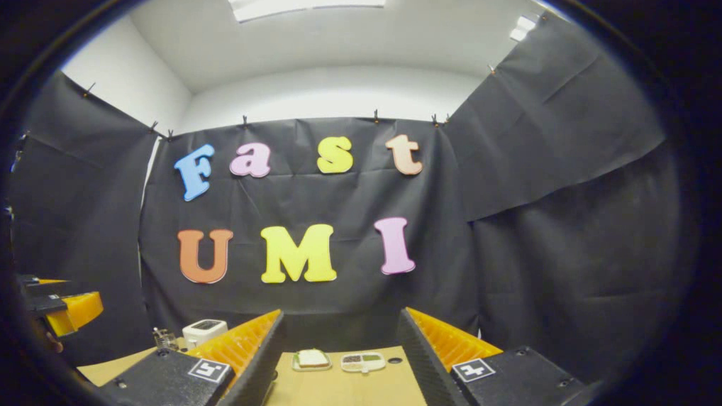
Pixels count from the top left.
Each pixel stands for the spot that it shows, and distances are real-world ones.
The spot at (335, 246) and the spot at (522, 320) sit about 37.8in from each other.
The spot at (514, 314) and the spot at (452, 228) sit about 23.5in from each other.
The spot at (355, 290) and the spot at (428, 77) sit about 96.3in from each other.
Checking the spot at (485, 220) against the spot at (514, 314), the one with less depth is the spot at (514, 314).
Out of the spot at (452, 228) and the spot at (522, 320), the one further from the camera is the spot at (452, 228).
